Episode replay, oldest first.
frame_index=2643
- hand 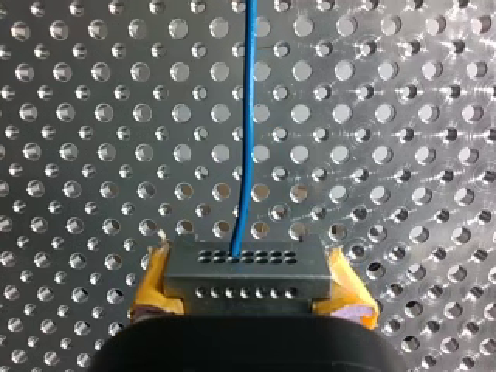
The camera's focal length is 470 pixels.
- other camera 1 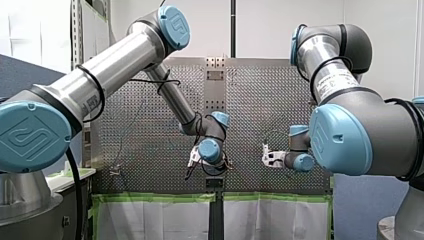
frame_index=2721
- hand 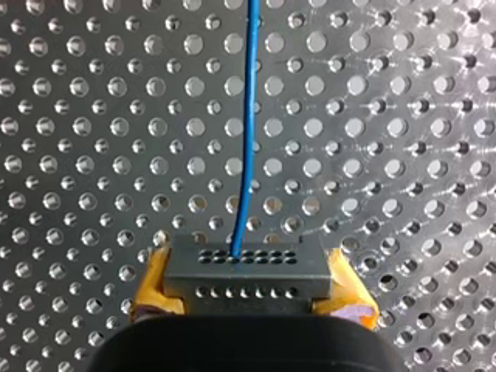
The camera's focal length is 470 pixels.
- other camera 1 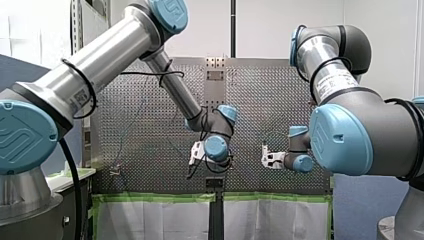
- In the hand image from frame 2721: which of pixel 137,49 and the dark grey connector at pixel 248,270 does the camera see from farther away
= pixel 137,49
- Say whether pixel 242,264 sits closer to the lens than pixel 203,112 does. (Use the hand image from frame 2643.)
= yes
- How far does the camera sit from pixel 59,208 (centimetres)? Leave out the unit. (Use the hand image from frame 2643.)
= 25.3
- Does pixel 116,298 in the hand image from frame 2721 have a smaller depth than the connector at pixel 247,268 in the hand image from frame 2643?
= no
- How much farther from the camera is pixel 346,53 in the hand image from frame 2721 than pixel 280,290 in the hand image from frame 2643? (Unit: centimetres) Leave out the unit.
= 11.3
